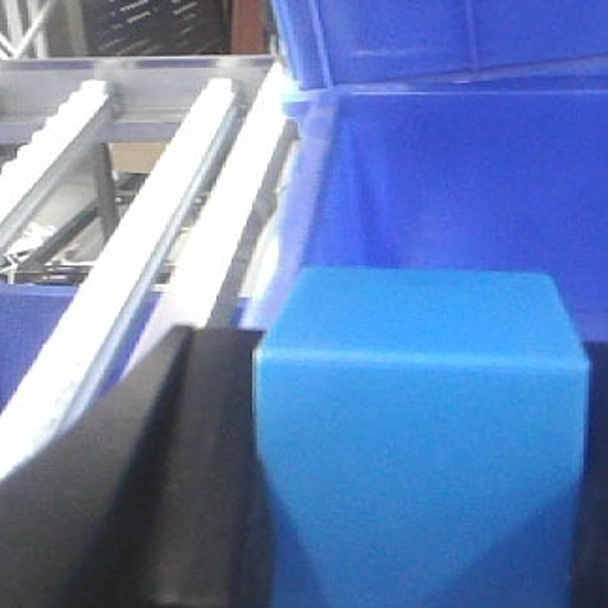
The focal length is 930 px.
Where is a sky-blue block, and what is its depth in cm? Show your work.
Position in the image: (422, 394)
Opposite edges: (263, 457), (581, 466)
Size in pixels = √((581 - 263)² + (466 - 457)²) = 318 px
Real size ≈ 3.4 cm
Depth = focal length × real size / size in pixels = 930 × 3.4 / 318 = 9.9 cm
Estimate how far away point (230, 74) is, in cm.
104.4
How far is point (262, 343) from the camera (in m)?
0.10
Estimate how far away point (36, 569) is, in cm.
6.9
